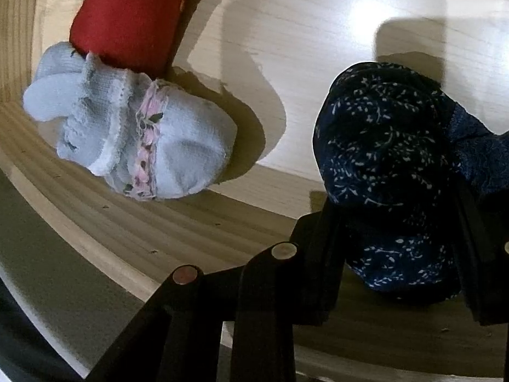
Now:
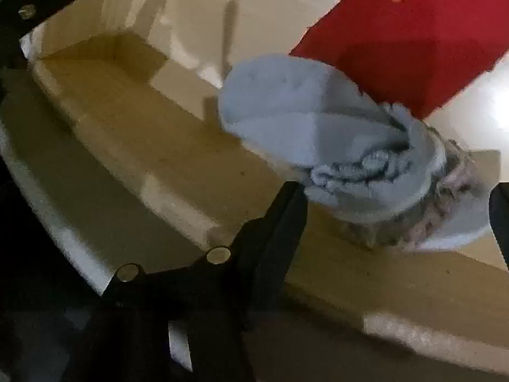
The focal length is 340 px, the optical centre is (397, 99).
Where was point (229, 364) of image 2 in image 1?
on the gripper
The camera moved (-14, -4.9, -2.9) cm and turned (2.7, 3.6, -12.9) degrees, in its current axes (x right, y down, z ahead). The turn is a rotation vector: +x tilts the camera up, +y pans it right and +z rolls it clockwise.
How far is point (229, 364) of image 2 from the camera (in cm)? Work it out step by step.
In image 1: it moves with the camera, so can't triangulate
Depth by eye ≈ 4.2 cm
